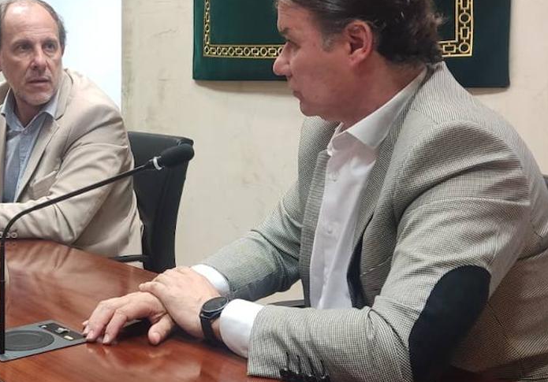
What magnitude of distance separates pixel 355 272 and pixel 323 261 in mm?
149

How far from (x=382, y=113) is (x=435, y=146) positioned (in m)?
0.18

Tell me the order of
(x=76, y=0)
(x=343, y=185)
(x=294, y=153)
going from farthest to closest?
(x=76, y=0)
(x=294, y=153)
(x=343, y=185)

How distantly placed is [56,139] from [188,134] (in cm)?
124

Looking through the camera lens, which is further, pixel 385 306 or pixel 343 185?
pixel 343 185

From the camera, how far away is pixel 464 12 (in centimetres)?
240

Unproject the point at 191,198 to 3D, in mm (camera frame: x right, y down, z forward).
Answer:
(-345, 30, 3381)

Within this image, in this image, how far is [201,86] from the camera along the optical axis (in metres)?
3.27

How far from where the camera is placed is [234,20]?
304 centimetres

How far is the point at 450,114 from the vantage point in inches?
46.7

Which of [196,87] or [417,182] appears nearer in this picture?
[417,182]

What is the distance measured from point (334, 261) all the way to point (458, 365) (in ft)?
0.85

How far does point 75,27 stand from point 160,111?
0.89 meters

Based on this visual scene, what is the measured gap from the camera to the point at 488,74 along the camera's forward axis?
238cm

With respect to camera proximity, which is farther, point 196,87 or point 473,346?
point 196,87

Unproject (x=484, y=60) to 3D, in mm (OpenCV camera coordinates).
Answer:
(595, -373, 2376)

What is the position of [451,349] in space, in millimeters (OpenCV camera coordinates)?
(222, 200, 1061)

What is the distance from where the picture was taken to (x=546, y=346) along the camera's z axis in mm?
1245

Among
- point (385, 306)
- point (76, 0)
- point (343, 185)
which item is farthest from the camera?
point (76, 0)

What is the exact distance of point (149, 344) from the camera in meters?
1.20

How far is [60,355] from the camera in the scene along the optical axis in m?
1.14

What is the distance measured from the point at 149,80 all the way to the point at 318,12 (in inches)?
90.7

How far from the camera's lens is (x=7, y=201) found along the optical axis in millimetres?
2267
